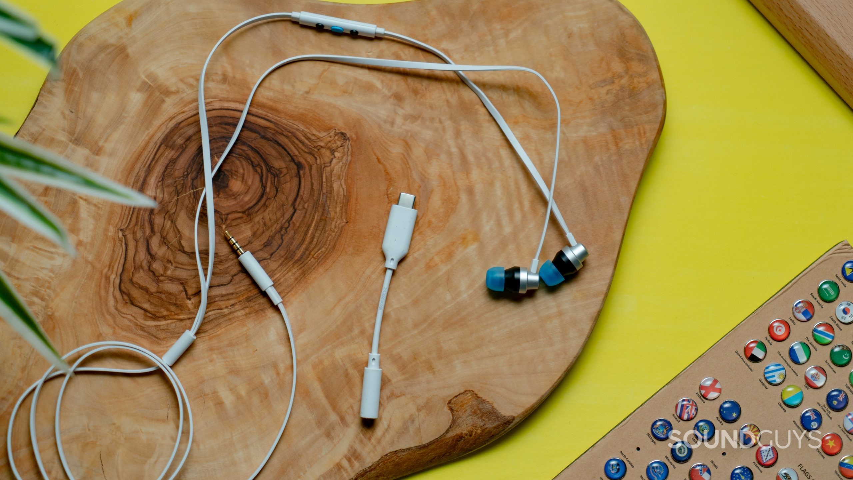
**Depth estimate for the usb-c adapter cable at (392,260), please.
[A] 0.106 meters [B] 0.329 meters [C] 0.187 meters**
[B]

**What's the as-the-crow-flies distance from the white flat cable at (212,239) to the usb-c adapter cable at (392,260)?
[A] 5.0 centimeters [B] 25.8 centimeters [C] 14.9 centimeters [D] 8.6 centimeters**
[D]

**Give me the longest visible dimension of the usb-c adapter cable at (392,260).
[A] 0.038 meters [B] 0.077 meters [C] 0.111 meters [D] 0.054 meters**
[C]

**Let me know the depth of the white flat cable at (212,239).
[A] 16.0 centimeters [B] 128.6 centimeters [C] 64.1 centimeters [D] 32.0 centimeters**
[D]

